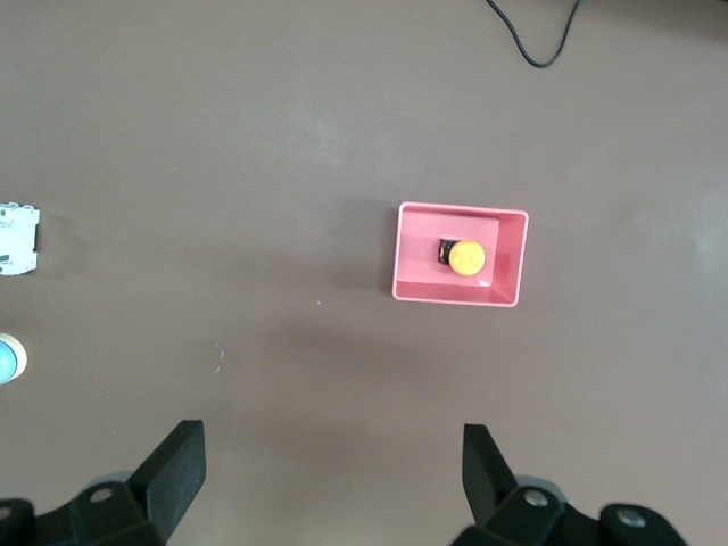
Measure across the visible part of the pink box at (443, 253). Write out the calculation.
True size ≈ 15.2 cm
Edge pixels: (396, 249), (522, 260)
Apparent size = √((522 − 396)² + (260 − 249)²) = 126 px
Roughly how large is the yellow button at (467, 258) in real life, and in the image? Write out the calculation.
True size ≈ 3.7 cm
Edge pixels: (449, 258), (485, 258)
Apparent size = 485 − 449 = 36 px
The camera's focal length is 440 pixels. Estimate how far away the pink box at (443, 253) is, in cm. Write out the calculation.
Depth = focal length × true size ÷ apparent size = 440 × 15.2 ÷ 126 = 53.1 cm
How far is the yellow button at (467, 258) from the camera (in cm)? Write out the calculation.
Depth = focal length × true size ÷ apparent size = 440 × 3.7 ÷ 36 = 45.2 cm
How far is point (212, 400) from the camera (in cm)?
58.0
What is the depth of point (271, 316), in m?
0.56
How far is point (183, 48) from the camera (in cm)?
50.7
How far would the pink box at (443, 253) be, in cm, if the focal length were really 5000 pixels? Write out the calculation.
Depth = focal length × true size ÷ apparent size = 5000 × 15.2 ÷ 126 = 603.2 cm
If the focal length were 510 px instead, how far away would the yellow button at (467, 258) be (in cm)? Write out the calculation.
Depth = focal length × true size ÷ apparent size = 510 × 3.7 ÷ 36 = 52.4 cm
